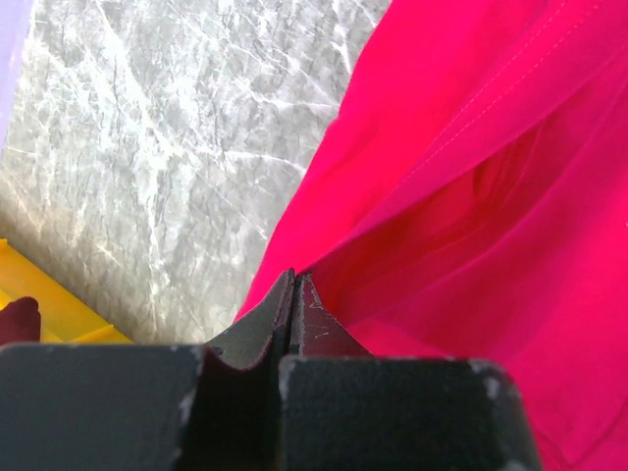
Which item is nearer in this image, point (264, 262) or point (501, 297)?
point (501, 297)

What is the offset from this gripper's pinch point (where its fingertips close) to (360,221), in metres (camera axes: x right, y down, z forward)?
(0.030, -0.026, 0.047)

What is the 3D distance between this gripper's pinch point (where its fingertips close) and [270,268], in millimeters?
66

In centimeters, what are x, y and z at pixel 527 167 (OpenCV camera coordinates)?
(9.7, -3.2, 17.2)

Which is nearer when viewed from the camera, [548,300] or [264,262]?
[548,300]

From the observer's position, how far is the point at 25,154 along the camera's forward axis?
11.94 inches

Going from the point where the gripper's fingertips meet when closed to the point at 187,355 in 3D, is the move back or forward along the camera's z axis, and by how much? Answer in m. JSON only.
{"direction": "back", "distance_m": 0.115}

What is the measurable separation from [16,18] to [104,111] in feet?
0.36

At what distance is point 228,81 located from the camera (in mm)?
233

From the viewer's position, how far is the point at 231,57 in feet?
0.76

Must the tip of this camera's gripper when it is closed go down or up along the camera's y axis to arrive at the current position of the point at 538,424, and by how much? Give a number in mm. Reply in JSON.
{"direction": "down", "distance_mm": 69}

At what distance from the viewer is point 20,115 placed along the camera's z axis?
0.987 feet

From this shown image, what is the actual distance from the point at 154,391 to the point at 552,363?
0.19 metres

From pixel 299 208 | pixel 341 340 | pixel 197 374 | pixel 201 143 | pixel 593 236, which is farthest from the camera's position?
pixel 201 143

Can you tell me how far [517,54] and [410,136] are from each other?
59 millimetres

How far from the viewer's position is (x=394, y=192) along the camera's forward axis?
0.19 meters

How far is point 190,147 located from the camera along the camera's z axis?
24.7 centimetres

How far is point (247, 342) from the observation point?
81 mm

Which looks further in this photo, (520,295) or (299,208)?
(299,208)

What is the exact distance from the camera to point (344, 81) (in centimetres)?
20.8

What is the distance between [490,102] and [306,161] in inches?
3.87

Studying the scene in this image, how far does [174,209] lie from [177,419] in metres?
0.24

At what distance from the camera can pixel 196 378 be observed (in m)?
0.04

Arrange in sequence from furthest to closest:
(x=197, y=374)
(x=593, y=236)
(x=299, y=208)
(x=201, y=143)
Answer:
(x=201, y=143), (x=299, y=208), (x=593, y=236), (x=197, y=374)

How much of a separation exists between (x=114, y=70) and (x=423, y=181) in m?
0.22

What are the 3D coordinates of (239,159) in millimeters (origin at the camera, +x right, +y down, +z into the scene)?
(-45, -48, 236)

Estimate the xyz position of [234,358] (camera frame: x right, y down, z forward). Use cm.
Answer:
(-1.4, 2.2, 7.0)
